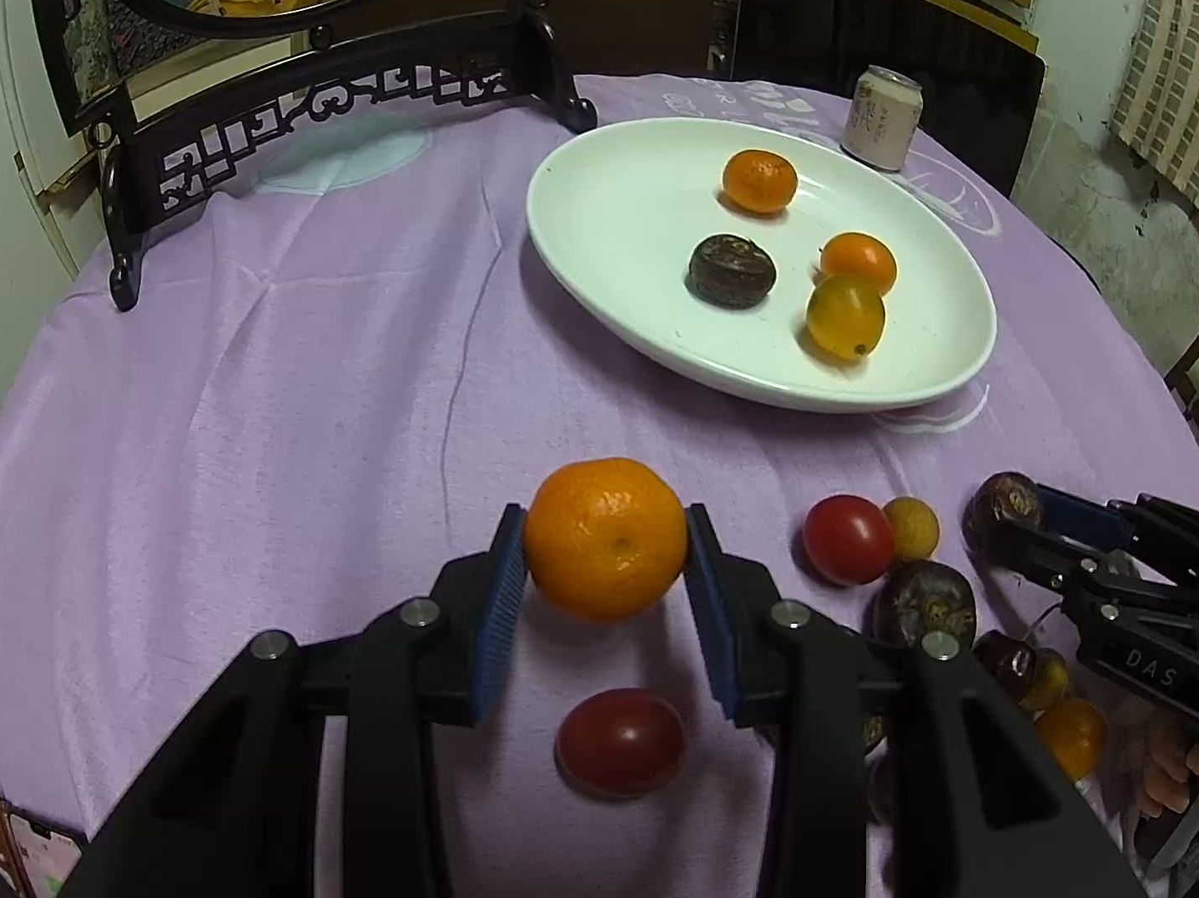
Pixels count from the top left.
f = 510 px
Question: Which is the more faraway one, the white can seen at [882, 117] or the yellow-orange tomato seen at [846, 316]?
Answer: The white can

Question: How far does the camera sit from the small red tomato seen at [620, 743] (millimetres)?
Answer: 99 millimetres

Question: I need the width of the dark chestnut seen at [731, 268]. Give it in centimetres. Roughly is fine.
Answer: 4 centimetres

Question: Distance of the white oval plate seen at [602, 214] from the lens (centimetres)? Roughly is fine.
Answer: 27 centimetres

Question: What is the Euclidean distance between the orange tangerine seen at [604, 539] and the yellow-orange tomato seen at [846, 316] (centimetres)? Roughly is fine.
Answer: 15 centimetres

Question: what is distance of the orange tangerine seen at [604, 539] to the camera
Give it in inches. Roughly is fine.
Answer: 4 inches

